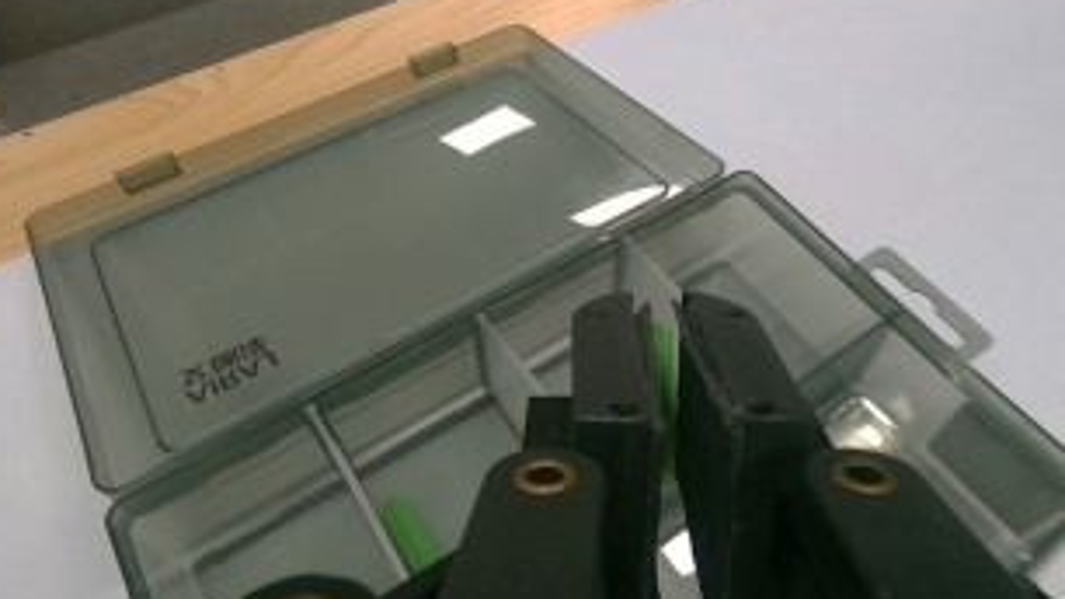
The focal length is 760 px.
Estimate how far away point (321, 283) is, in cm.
24.6
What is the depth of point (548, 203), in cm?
26.7
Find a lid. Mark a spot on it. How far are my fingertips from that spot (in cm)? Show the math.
Where the fingertips would meet: at (642, 363), depth ≈ 11.4 cm
Lid: at (266, 252), depth ≈ 25.5 cm
Forward = object depth − fingertip depth = 25.5 − 11.4 = 14.1 cm
Right of the fingertips ≈ -11.5 cm
Down from the fingertips ≈ -2.8 cm
Distance = √(forward² + right² + down²) = √(14.1² + (-11.5)² + (-2.8)²) = 18.4 cm
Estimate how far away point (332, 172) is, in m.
0.28
